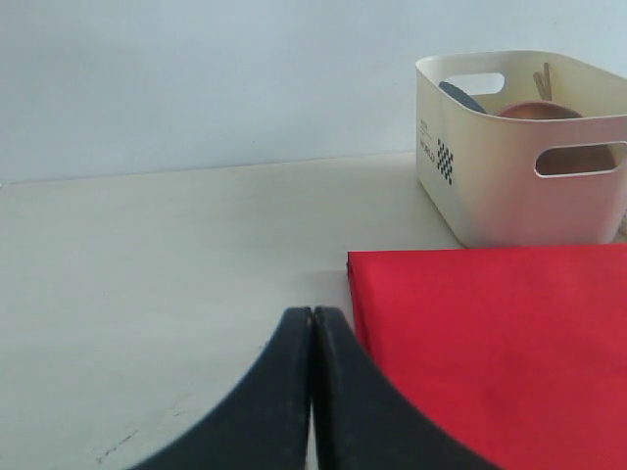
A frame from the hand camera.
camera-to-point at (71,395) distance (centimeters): 34.7
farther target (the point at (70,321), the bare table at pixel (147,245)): bare table at pixel (147,245)
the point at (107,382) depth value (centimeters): 35.5
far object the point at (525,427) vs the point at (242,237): point at (242,237)
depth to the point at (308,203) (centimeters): 57.8
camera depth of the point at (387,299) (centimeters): 38.8
